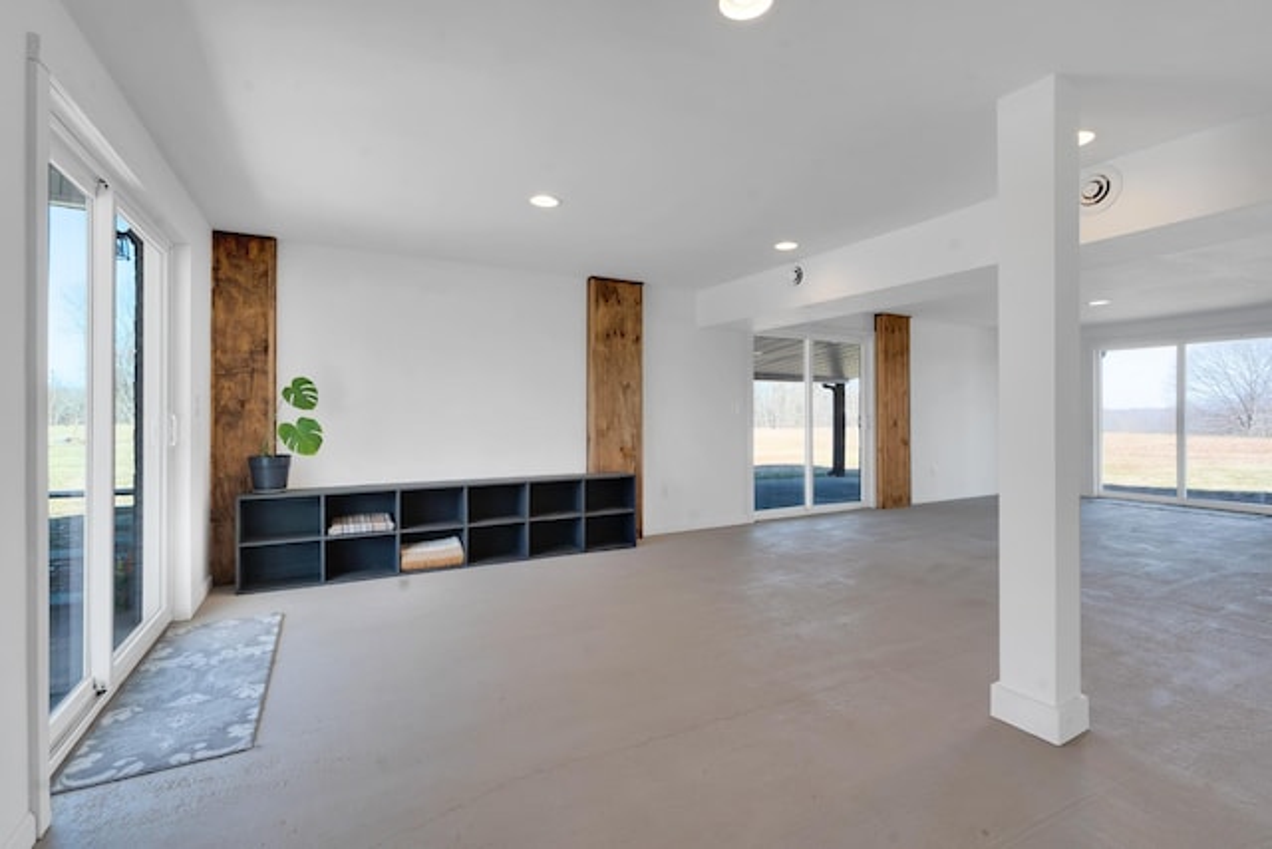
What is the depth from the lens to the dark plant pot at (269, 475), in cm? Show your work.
Opposite edges: (247, 466), (290, 466)
True size across the line of sight ~ 29.4 cm
Size in pixels = 290 - 247 = 43 px
Focal length ~ 610 px
Distance from the camera = focal length * true size / size in pixels = 610 * 29.4 / 43 = 417.1 cm
